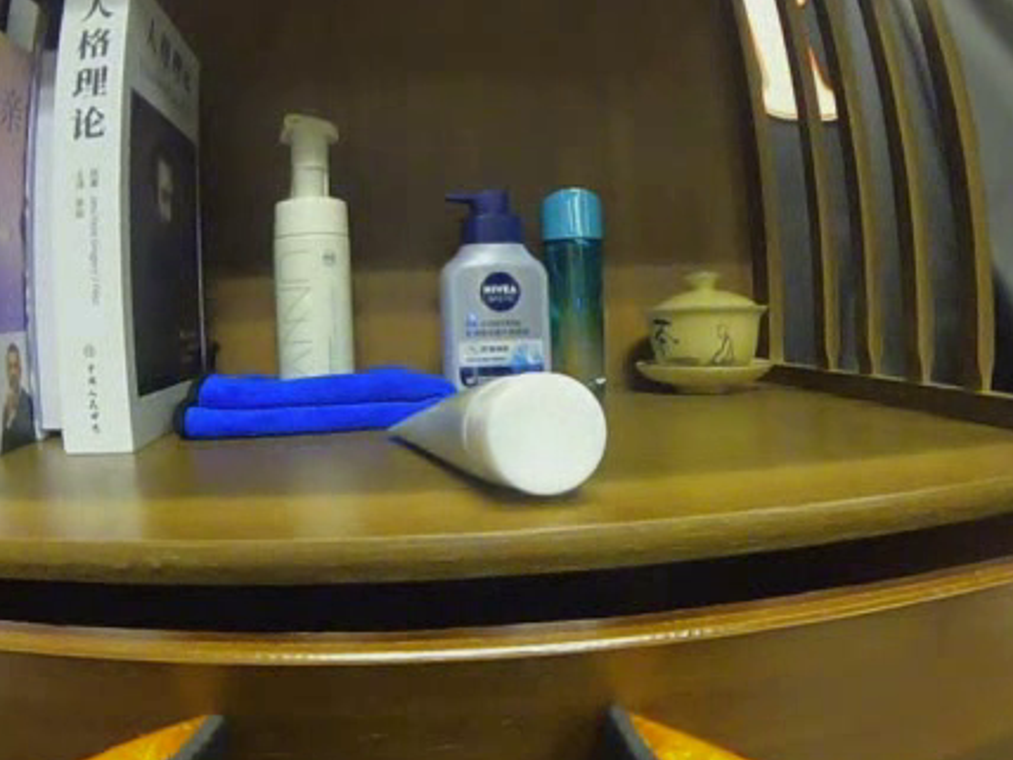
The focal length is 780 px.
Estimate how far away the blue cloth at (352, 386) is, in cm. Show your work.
True size ≈ 12.4 cm
Endpoints: (197, 391), (450, 384)
Size in the image = √((450 - 197)² + (391 - 384)²) = 253 px
Distance from the camera = focal length × true size / size in the image = 780 × 12.4 / 253 = 38.2 cm
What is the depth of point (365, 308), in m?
0.523
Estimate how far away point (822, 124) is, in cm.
41.5
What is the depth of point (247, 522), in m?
0.213
